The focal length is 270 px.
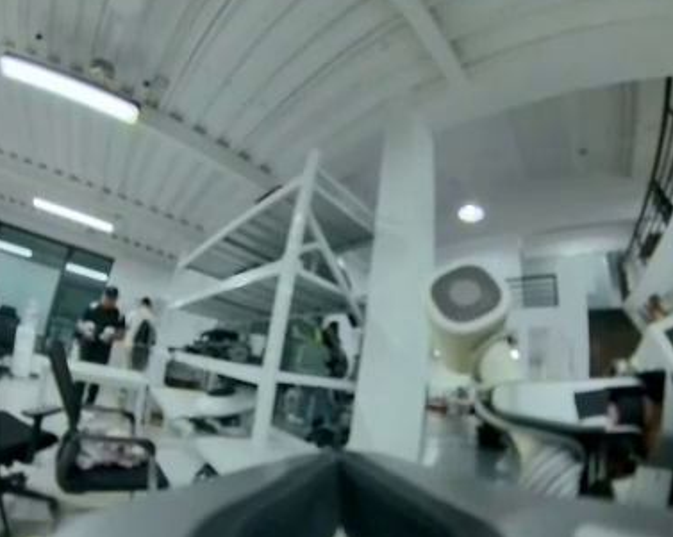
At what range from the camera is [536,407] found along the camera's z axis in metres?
0.13

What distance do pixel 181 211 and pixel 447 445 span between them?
4.82 meters

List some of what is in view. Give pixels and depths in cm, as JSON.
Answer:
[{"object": "dryer", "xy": [470, 309], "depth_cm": 20.6}]

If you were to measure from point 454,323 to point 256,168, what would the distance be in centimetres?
281.0

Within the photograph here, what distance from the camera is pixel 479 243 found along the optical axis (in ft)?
22.78

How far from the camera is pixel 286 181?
285.2cm

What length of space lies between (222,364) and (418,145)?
1603 millimetres

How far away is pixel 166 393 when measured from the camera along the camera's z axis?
1955 mm

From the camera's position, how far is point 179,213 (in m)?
3.68

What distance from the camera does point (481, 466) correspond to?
6.569 ft

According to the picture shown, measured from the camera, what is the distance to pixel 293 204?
55.80 inches

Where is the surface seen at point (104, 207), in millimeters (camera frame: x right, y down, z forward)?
(-3234, -990, 3151)

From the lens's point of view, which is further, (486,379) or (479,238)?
(479,238)

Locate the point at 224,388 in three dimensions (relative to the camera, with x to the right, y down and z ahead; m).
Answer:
(-0.656, 0.673, 1.376)

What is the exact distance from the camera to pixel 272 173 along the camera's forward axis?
9.055ft

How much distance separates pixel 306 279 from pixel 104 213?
13.067 ft

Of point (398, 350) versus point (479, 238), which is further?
point (479, 238)

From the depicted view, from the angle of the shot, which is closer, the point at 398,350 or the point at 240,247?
the point at 398,350
